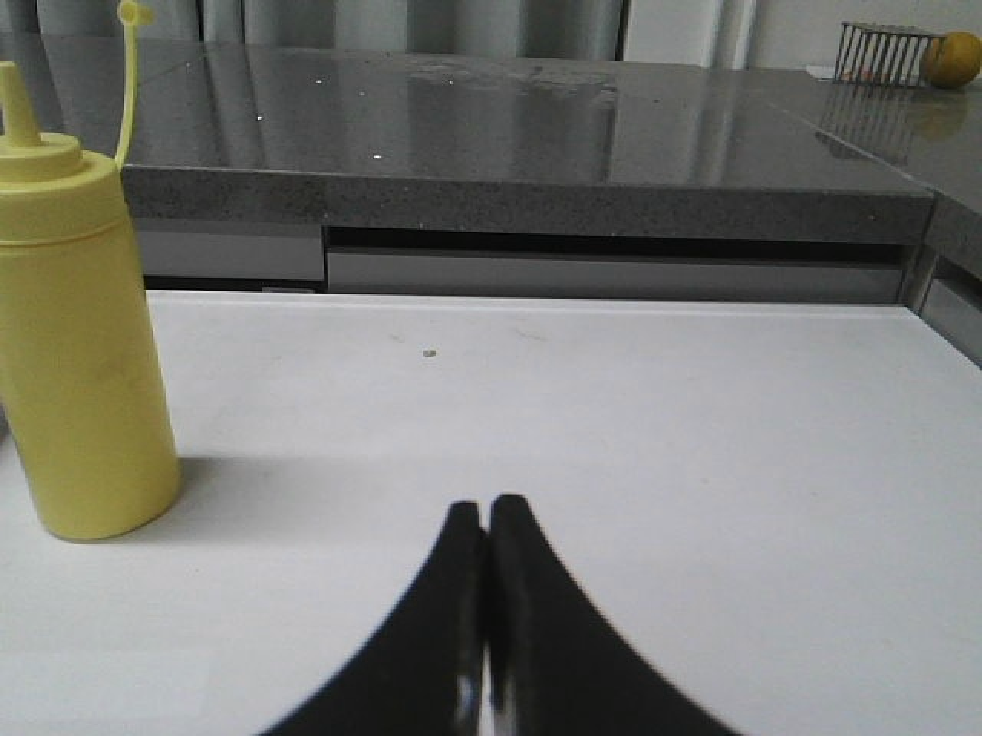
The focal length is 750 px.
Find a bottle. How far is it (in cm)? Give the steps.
Location: (83, 402)
Opposite edges: (44, 133), (104, 536)
Size in the image = sqrt((104 - 44)^2 + (536 - 133)^2) = 407 px
Actual size: about 17.4 cm
Depth = focal length * actual size / size in the image = 750 * 17.4 / 407 = 32.1 cm
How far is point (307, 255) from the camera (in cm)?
58.0
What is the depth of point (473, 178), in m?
0.54
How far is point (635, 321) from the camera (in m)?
0.57
